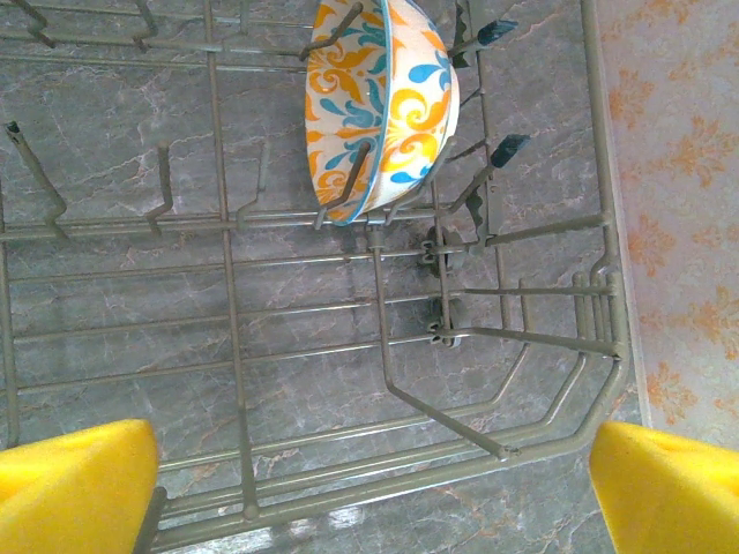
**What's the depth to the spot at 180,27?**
Around 28.8 cm

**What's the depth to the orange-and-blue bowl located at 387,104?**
Around 17.3 cm

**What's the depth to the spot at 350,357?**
Around 30.7 cm

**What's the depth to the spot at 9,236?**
Around 24.3 cm

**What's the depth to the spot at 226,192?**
Around 29.0 cm

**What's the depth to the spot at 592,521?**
Around 35.7 cm

